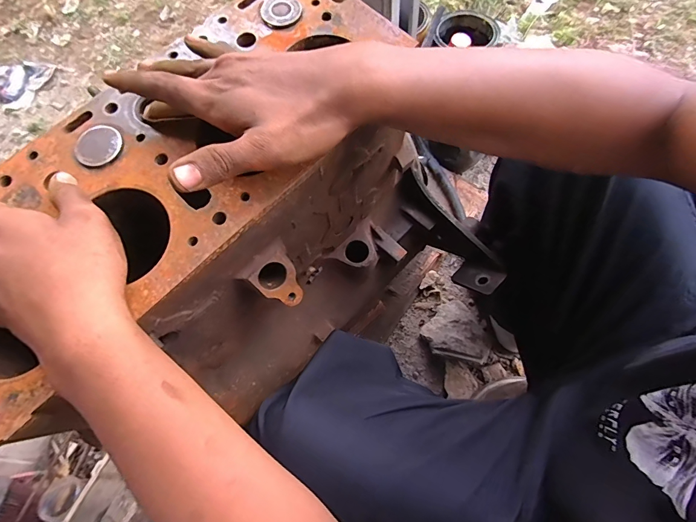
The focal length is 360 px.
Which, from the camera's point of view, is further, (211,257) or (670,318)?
(670,318)

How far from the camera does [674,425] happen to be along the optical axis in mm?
256

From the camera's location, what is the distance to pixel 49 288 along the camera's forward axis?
20.5 cm

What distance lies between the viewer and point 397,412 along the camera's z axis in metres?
0.330

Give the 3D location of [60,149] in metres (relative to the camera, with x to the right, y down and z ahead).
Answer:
(-0.231, -0.090, 0.290)

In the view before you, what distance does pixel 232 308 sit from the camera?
0.377m

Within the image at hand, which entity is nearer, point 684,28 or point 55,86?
point 684,28

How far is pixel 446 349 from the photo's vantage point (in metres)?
0.689

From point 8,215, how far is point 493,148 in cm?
33.5

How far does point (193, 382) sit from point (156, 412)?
35 millimetres

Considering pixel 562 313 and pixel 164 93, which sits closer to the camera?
pixel 164 93

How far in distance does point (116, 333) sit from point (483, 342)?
66.5cm

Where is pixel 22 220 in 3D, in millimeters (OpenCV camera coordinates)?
(-198, -24, 219)

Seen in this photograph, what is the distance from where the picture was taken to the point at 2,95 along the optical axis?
5.275ft

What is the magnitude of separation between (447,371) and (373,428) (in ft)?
1.432

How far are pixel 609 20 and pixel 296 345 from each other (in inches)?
50.85

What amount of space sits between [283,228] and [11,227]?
0.588ft

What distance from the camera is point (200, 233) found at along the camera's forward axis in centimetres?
26.9

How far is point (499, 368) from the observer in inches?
28.10

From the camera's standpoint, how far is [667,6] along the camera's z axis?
1.018 meters

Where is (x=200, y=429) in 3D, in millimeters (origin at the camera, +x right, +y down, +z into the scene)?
(-90, 103, 220)

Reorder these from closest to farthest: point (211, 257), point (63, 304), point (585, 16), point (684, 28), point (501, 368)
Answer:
point (63, 304) < point (211, 257) < point (501, 368) < point (684, 28) < point (585, 16)

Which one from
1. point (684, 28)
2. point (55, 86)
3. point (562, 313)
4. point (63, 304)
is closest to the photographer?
point (63, 304)
